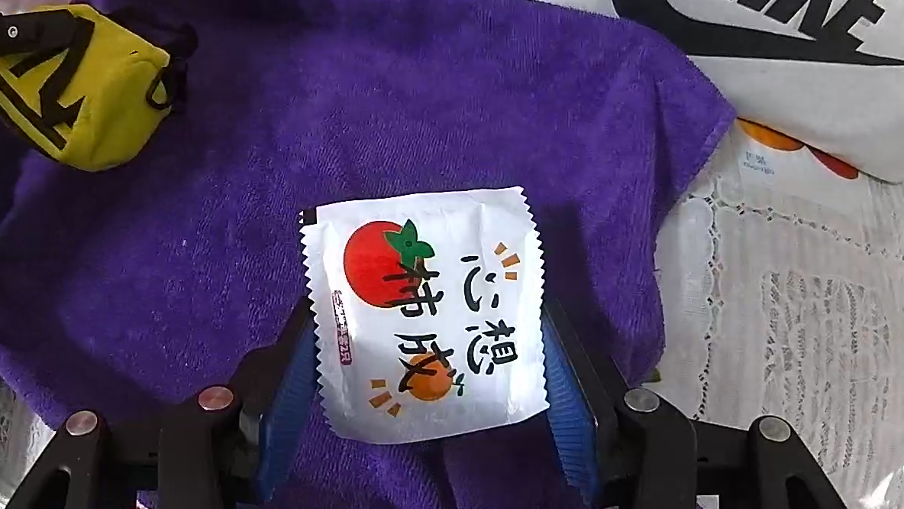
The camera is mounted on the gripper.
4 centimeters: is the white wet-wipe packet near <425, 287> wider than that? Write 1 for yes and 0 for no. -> 1
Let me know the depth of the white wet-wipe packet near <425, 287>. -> It's 11.0 centimeters away.
